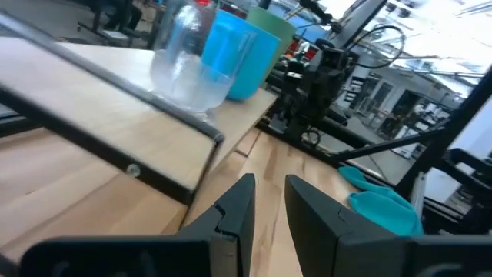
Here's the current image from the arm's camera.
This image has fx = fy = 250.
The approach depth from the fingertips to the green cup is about 0.322 metres.
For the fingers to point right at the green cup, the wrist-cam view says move up.
